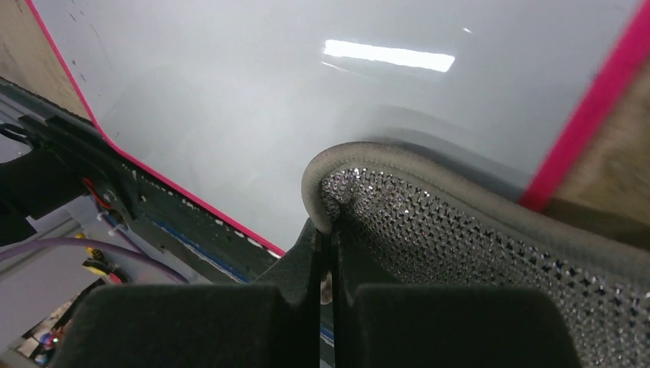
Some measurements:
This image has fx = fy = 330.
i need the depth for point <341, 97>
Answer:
113 millimetres
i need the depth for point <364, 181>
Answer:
118 millimetres
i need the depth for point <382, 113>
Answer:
108 millimetres
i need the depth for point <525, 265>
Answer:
98 millimetres
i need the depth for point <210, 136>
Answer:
177 millimetres
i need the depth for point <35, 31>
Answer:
234 millimetres
